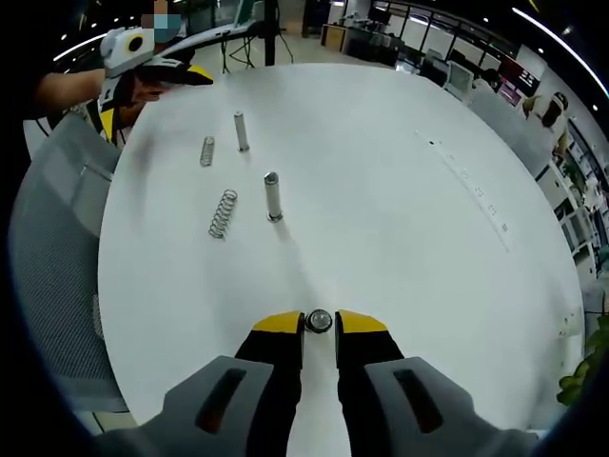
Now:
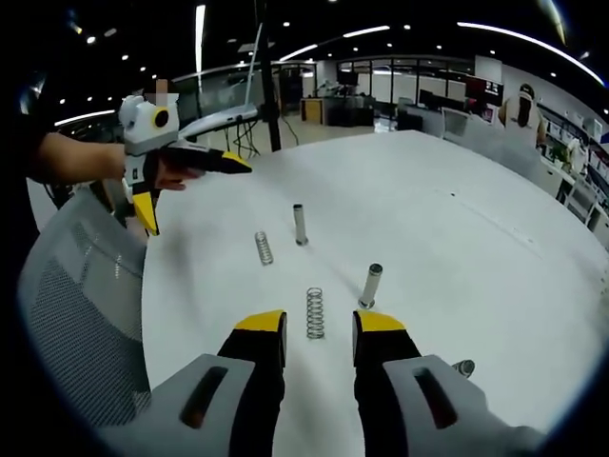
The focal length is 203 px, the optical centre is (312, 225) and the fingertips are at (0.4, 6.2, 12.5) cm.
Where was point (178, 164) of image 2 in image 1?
[151, 79]
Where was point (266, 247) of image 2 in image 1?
[211, 150]
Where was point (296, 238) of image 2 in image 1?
[239, 145]
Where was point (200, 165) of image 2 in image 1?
[169, 78]
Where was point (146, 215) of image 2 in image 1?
[106, 128]
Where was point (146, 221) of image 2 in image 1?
[106, 132]
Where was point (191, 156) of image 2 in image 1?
[161, 71]
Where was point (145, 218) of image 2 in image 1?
[105, 130]
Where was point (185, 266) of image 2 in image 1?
[145, 168]
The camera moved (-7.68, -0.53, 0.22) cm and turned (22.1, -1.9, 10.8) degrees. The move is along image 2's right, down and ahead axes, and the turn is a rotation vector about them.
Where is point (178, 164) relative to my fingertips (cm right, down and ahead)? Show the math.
Same point in image 1: (151, 79)
Lens distortion: too large to triangulate
Estimated depth ≈ 23.3 cm
Right of the camera ≈ -19.1 cm
Down from the camera ≈ -8.7 cm
Offset = (right, down, depth) - fingertips = (-19.1, -8.7, 23.3) - (0.4, 6.2, 12.5) = (-19.5, -14.9, 10.8) cm
Between the fingers? no
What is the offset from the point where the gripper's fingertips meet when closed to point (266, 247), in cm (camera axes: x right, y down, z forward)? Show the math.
Same point in image 1: (211, 150)
Lens distortion: too large to triangulate
Estimated depth ≈ 25.7 cm
Right of the camera = (x - centre x) * depth / focal length = (266 - 312) * 25.7 / 203 = -5.8 cm
Down from the camera = (y - centre y) * depth / focal length = (247 - 225) * 25.7 / 203 = 2.8 cm
Offset = (right, down, depth) - fingertips = (-5.8, 2.8, 25.7) - (0.4, 6.2, 12.5) = (-6.2, -3.4, 13.2) cm
Between the fingers? no
